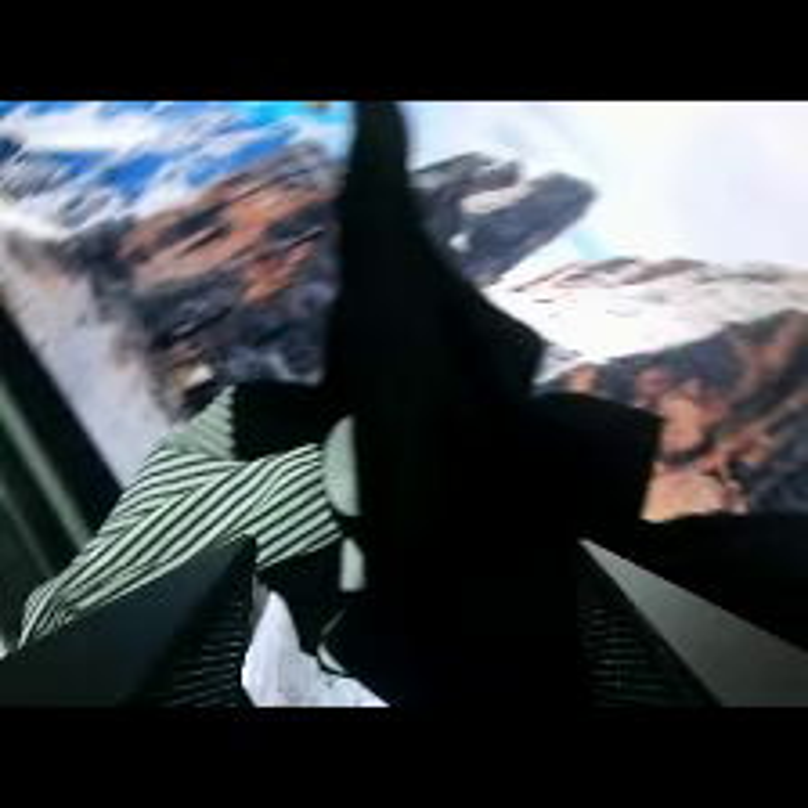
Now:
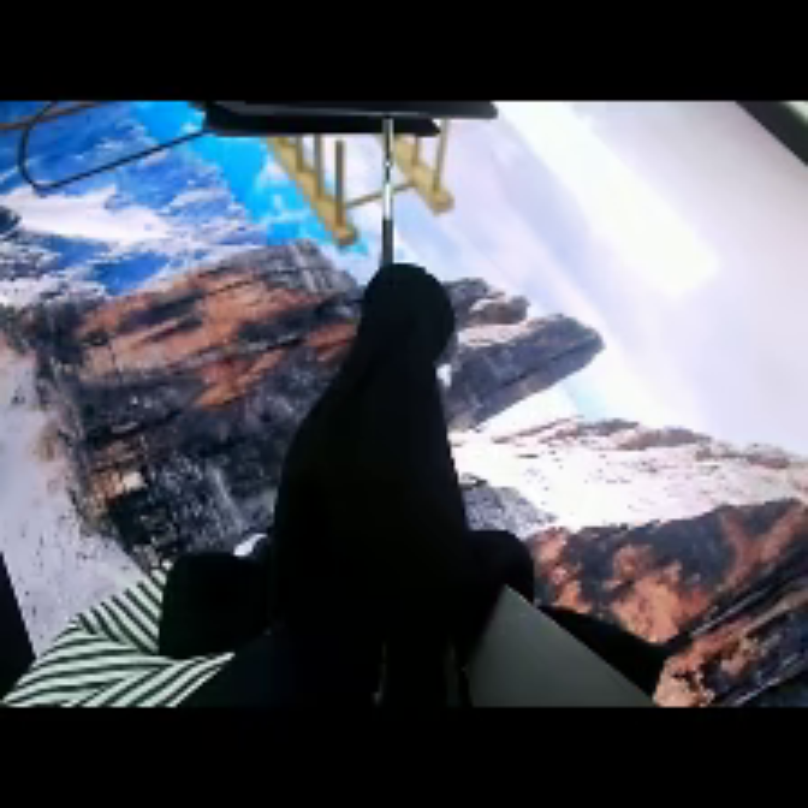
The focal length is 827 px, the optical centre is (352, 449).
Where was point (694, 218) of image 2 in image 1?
out of view
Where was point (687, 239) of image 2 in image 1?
out of view
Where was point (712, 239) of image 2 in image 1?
out of view
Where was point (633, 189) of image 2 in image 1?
out of view
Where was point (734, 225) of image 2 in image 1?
out of view
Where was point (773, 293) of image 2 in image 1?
out of view
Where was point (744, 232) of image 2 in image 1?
out of view
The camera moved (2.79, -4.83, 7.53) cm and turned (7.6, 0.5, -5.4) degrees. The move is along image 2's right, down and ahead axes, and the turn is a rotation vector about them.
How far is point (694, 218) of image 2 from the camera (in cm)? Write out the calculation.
In image 1: out of view, so can't triangulate
Depth by eye ≈ 74.1 cm
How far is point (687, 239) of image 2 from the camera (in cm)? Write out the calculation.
In image 1: out of view, so can't triangulate
Depth by eye ≈ 72.6 cm
